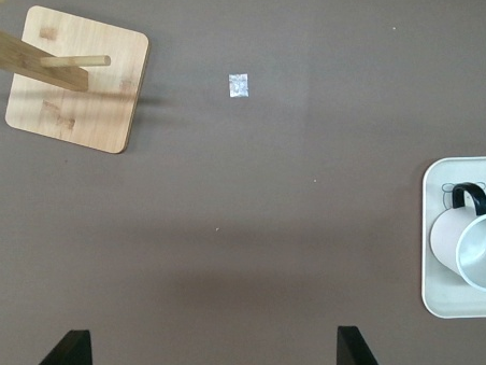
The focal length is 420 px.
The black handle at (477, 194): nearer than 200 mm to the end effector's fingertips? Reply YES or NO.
NO.
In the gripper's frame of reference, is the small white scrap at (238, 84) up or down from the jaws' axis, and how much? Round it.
Up: 6 in.
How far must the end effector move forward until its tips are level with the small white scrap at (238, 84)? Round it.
16 in.
